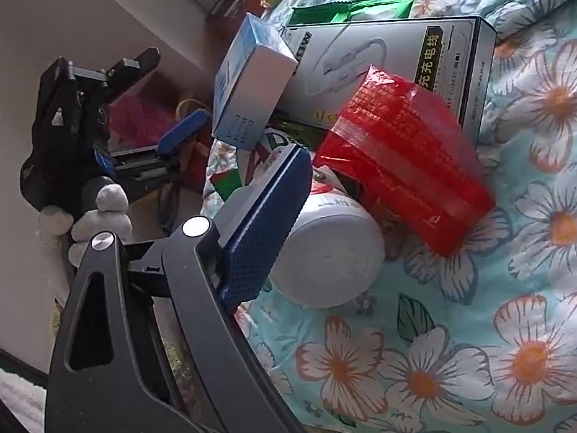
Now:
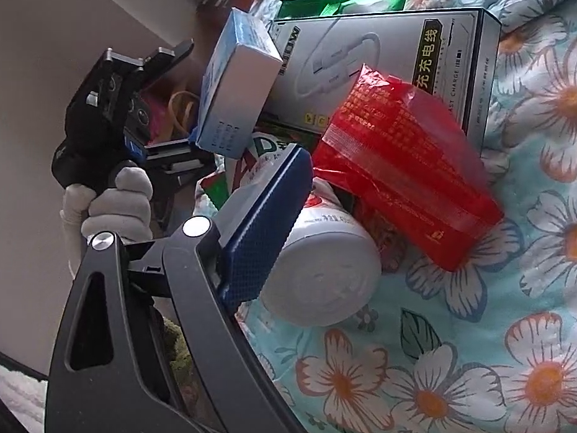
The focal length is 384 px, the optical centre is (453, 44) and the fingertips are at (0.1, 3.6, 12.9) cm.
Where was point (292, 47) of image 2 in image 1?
[303, 50]
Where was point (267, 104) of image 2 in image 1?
[280, 101]
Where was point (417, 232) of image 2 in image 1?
[416, 217]
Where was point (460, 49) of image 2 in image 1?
[458, 53]
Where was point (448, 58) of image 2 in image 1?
[448, 61]
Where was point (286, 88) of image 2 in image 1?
[297, 88]
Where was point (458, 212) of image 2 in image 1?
[454, 199]
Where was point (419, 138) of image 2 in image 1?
[420, 130]
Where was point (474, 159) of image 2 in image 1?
[469, 152]
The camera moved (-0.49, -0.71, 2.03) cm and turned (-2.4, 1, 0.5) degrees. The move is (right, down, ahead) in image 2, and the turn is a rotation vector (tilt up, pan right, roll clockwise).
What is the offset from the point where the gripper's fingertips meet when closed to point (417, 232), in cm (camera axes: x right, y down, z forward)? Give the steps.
Same point in image 1: (416, 217)
Lens distortion: too large to triangulate
Depth by eye ≈ 16.2 cm
Right of the camera ≈ -1.7 cm
Down from the camera ≈ 8.7 cm
From the fingertips = (right, down, depth) − fingertips = (-1.7, 8.7, 16.2) − (0.1, 3.6, 12.9) = (-1.8, 5.1, 3.3) cm
If I closed now, would that point be between the fingertips? no
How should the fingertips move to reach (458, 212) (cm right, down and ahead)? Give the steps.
Same point in image 1: (454, 199)
Lens distortion: too large to triangulate
Depth by eye ≈ 16.5 cm
Right of the camera ≈ 0.2 cm
Down from the camera ≈ 7.8 cm
From the fingertips = (right, down, depth) − fingertips = (0.2, 7.8, 16.5) − (0.1, 3.6, 12.9) = (0.1, 4.2, 3.6) cm
If I closed now, would that point be between the fingertips? no
